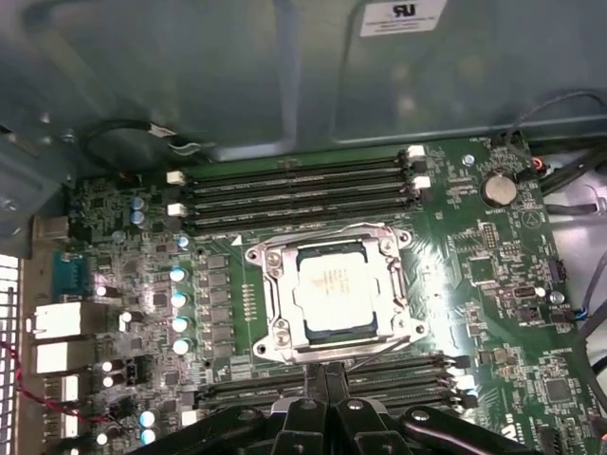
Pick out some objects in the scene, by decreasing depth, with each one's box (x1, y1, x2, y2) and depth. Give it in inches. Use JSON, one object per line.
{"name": "black cable", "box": [545, 204, 598, 216], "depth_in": 10.1}
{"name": "black cable", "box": [505, 90, 607, 160], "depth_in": 9.8}
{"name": "black RAM slot", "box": [181, 174, 405, 204], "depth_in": 9.5}
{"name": "cylindrical capacitor", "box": [130, 196, 145, 210], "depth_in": 9.1}
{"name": "cylindrical capacitor", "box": [130, 210, 145, 228], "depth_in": 9.0}
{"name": "green motherboard", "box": [61, 137, 597, 454], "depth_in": 8.8}
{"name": "cylindrical capacitor", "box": [169, 267, 187, 282], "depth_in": 8.7}
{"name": "black cable", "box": [573, 300, 607, 410], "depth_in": 8.6}
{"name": "cylindrical capacitor", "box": [171, 292, 188, 308], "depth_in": 8.6}
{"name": "cylindrical capacitor", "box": [172, 317, 190, 333], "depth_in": 8.5}
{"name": "cylindrical capacitor", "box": [96, 285, 120, 298], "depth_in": 8.5}
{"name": "cylindrical capacitor", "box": [173, 338, 193, 355], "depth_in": 8.4}
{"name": "cylindrical capacitor", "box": [120, 311, 145, 323], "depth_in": 8.4}
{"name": "cylindrical capacitor", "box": [101, 359, 125, 373], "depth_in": 8.1}
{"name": "cylindrical capacitor", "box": [96, 426, 122, 446], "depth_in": 8.1}
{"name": "cylindrical capacitor", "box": [102, 373, 125, 388], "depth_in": 8.1}
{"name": "cylindrical capacitor", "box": [140, 428, 156, 446], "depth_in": 8.0}
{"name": "cylindrical capacitor", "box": [138, 409, 158, 428], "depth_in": 8.0}
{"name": "red wire", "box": [0, 341, 112, 423], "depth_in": 6.9}

